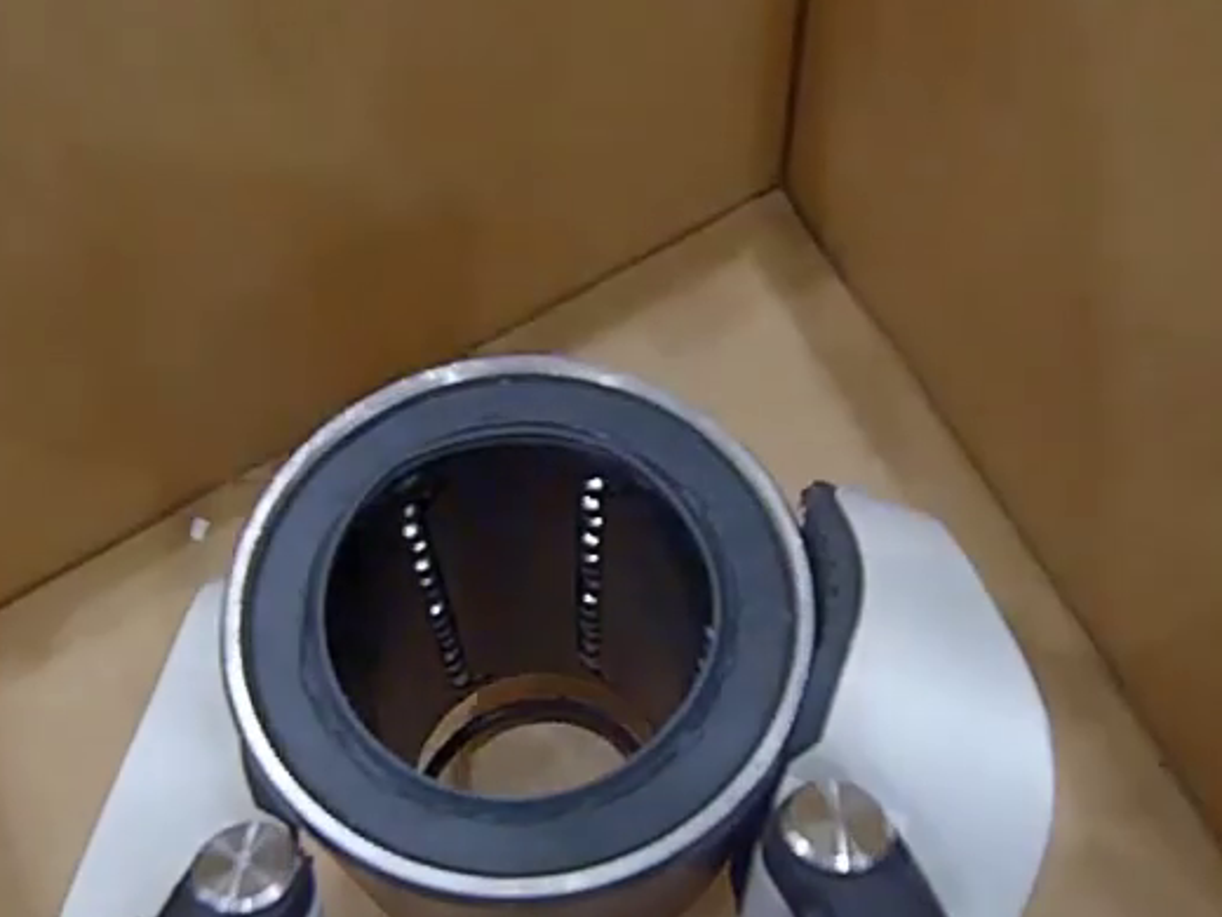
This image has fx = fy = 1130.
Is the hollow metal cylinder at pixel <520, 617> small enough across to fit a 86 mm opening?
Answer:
yes
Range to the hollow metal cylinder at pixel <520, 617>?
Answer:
approx. 0.124 m
